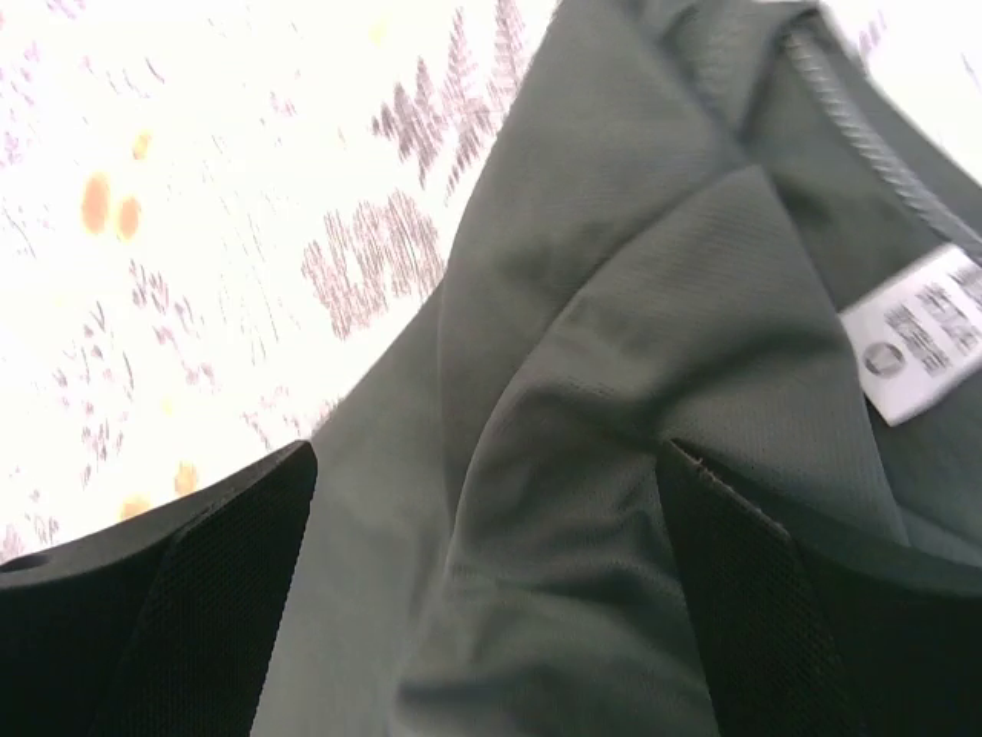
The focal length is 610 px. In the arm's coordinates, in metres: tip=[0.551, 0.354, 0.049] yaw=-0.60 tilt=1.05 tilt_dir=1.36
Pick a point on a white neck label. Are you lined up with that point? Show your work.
White neck label: at (915, 329)
Where the gripper would land if it went straight down: (496, 451)
Gap right in the image ≈ 0.089 m
Gap up in the image ≈ 0.027 m
Image right, in the arm's axes = (cos(yaw), sin(yaw)) = (cos(-0.60), sin(-0.60)) = (0.825, -0.565)
Image up, in the arm's axes = (-sin(yaw), cos(yaw)) = (0.565, 0.825)
Move = gap right × image right + gap up × image up = 0.089 × (0.825, -0.565) + 0.027 × (0.565, 0.825) = (0.089, -0.028) m
New position = tip + move = (0.551, 0.354) + (0.089, -0.028) = (0.640, 0.326) m
Distance to move = √(0.089² + (-0.028)²) = 0.093 m
Lined up (within 0.02 m)? 0.093 ≥ 0.02, so no
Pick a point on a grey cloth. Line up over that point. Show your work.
Grey cloth: at (672, 229)
Where the gripper would land if it went straight down: (496, 451)
Gap right in the image ≈ 0.045 m
Gap up in the image ≈ 0.051 m
Image right, in the arm's axes = (cos(yaw), sin(yaw)) = (cos(-0.60), sin(-0.60)) = (0.825, -0.565)
Image up, in the arm's axes = (-sin(yaw), cos(yaw)) = (0.565, 0.825)
Move = gap right × image right + gap up × image up = 0.045 × (0.825, -0.565) + 0.051 × (0.565, 0.825) = (0.066, 0.017) m
New position = tip + move = (0.551, 0.354) + (0.066, 0.017) = (0.617, 0.371) m
Distance to move = √(0.066² + 0.017²) = 0.068 m
Lined up already (within 0.02 m)? 0.068 ≥ 0.02, so no
